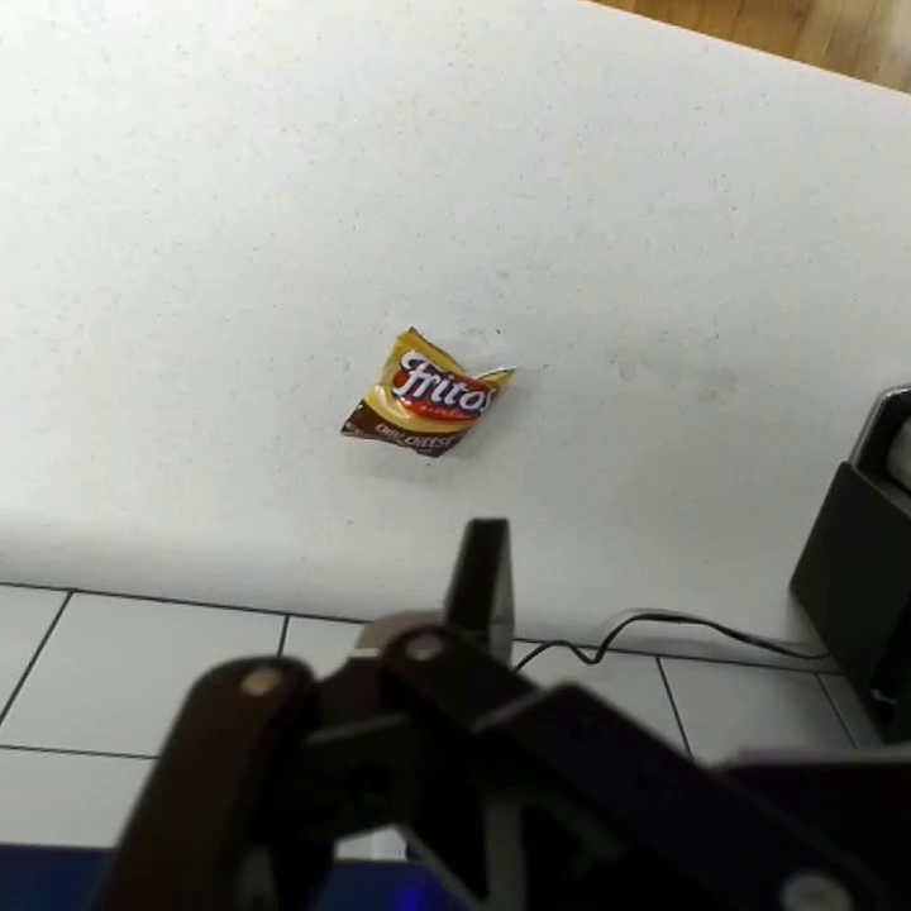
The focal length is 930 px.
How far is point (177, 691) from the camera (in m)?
0.803
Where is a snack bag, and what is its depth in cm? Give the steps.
Pixel: (428, 400)
Edges: (382, 373), (470, 428)
Apparent span = √((470 − 382)² + (428 − 373)²) = 104 px
Real span ≈ 9.2 cm
Distance from the camera = focal length × real span / apparent span = 930 × 9.2 / 104 = 82.3 cm
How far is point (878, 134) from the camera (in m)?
0.804
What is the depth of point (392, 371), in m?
0.813
